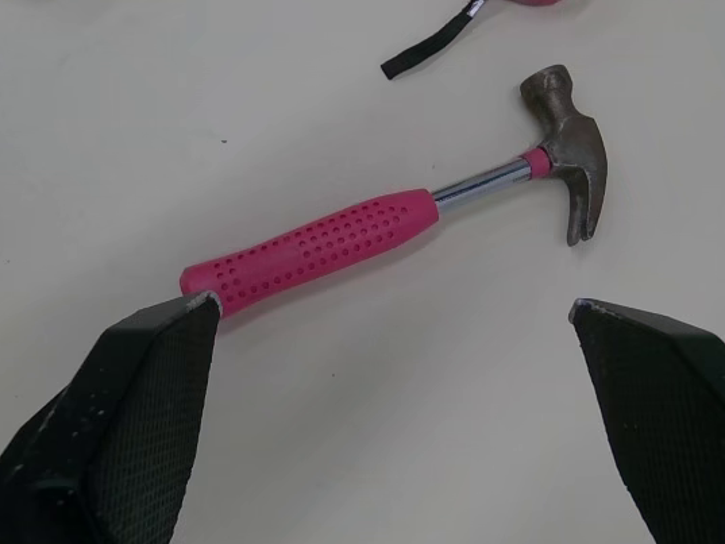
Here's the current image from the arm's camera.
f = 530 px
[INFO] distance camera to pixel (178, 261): 0.20 metres
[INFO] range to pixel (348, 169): 0.22 metres
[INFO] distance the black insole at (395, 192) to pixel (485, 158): not found
